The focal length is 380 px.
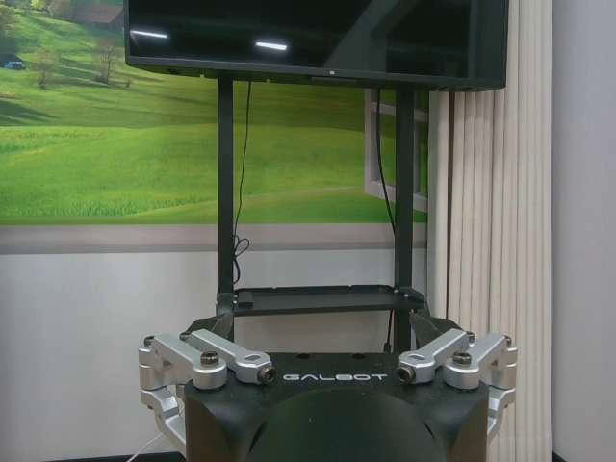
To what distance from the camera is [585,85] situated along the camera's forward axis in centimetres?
101.9

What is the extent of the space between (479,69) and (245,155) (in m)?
0.68

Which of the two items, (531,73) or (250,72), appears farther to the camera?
(531,73)

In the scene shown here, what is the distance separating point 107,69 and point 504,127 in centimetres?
115.6

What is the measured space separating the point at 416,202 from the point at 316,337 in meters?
0.54

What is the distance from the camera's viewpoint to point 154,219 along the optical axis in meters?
1.11

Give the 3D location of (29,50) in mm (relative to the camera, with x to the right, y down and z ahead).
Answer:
(-762, -515, 1045)

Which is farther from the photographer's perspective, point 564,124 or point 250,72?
point 564,124

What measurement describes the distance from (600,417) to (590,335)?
21.9cm

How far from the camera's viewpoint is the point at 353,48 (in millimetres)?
917

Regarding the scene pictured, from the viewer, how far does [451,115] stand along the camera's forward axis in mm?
1079

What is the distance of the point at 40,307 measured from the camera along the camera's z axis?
3.571ft

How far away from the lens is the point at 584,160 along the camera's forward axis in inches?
40.56

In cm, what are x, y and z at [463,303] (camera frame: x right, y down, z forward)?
(47.0, 20.3, 109.4)

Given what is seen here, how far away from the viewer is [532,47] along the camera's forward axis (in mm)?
1072

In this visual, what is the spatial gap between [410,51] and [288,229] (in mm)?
590

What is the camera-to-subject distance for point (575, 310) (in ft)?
3.52

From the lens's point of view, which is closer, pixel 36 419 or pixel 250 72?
pixel 250 72

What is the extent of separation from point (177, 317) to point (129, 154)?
0.50 meters

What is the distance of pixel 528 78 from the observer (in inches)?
42.30

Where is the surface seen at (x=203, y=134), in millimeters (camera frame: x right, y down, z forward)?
(-293, -297, 1115)
